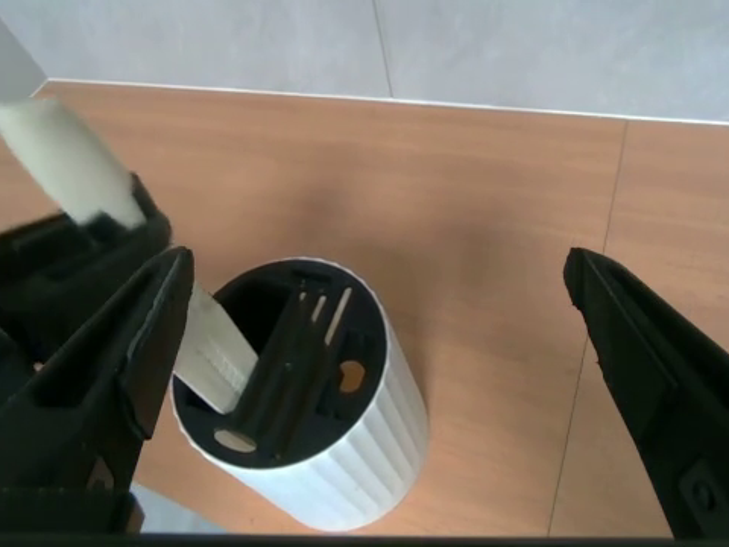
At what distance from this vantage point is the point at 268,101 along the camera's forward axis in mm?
848

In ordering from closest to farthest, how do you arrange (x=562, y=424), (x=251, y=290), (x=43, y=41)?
(x=251, y=290) < (x=562, y=424) < (x=43, y=41)

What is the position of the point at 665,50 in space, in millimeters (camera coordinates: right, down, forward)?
(339, -251, 569)

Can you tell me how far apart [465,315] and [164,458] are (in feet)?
1.180

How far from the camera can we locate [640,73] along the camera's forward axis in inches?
23.64

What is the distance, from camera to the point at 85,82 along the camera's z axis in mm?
995

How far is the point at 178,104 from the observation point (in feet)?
2.990

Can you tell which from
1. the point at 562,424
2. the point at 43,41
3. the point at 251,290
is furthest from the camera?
the point at 43,41

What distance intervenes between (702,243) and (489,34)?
1.146 feet

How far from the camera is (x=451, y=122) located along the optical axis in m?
0.723

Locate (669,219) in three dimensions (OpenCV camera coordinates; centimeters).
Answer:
(35.4, -6.3, 58.9)

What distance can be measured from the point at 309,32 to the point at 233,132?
22.0 cm

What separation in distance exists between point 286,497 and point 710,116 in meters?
0.652

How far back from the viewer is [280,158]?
0.778m

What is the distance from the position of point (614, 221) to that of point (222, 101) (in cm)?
66.7

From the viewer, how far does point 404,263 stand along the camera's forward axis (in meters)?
0.616

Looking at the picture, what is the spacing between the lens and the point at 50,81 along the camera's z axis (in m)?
1.033

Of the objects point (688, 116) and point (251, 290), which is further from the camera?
point (688, 116)

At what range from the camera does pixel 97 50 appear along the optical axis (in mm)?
907

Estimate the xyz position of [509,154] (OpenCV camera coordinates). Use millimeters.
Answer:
(195, -162, 678)

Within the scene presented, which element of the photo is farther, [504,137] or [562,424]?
[504,137]

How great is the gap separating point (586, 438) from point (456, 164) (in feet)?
1.267

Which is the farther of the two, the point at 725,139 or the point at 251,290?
the point at 725,139
